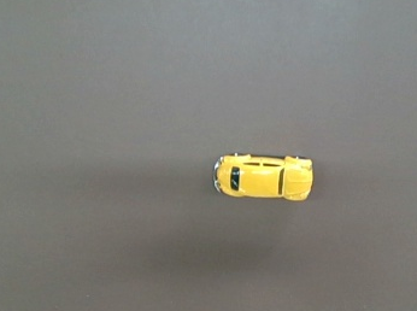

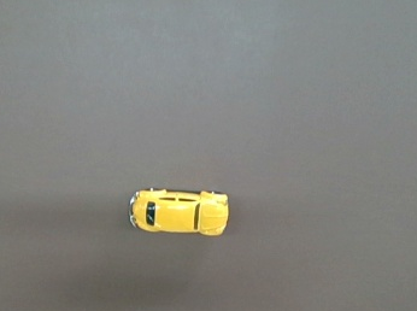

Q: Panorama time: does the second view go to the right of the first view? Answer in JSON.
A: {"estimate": "yes"}
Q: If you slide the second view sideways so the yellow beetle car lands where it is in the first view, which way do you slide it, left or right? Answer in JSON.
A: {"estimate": "right"}
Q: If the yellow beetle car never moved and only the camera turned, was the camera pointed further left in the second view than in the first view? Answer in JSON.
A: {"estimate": "no"}
